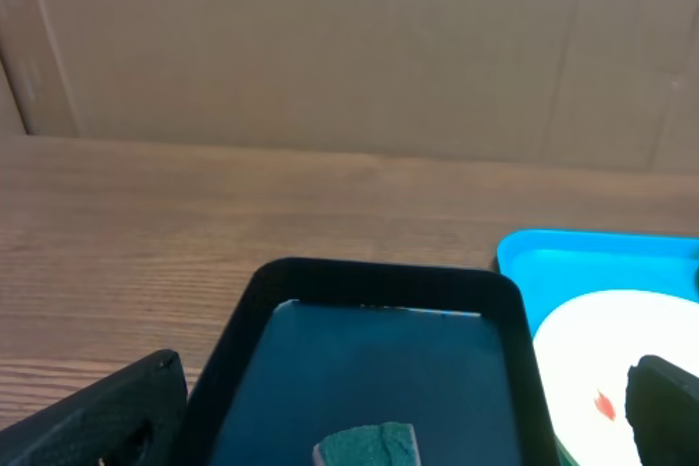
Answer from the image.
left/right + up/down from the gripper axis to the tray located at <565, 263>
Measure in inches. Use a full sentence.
To line the gripper up with the tray located at <565, 263> in its own frame, it should move 5.6 in right and 5.9 in down.
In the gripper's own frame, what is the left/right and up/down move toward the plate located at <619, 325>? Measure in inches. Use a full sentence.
The alignment correction needed for the plate located at <619, 325> in the gripper frame is 6.0 in right and 5.7 in down.
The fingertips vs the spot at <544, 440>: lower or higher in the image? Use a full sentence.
The fingertips are higher in the image.
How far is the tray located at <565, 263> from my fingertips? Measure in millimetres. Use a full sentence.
The tray located at <565, 263> lies roughly 350 mm from the fingertips.
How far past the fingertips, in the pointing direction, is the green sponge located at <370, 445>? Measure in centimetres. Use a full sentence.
The forward distance from the fingertips along the tool axis to the green sponge located at <370, 445> is 8.0 cm.
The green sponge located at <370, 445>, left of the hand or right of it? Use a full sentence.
To bring the tool in line with the green sponge located at <370, 445>, nudge it left.
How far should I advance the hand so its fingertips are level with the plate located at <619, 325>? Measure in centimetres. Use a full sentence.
Depth-wise, along the approach, the plate located at <619, 325> lies in front of the fingers by 18.8 cm.
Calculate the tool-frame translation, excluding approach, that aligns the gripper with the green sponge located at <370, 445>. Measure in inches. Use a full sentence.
To line the gripper up with the green sponge located at <370, 445> in its own frame, it should move 0.7 in left and 5.1 in down.
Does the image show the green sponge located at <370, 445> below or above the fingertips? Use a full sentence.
The green sponge located at <370, 445> appears below the fingertips in the image.
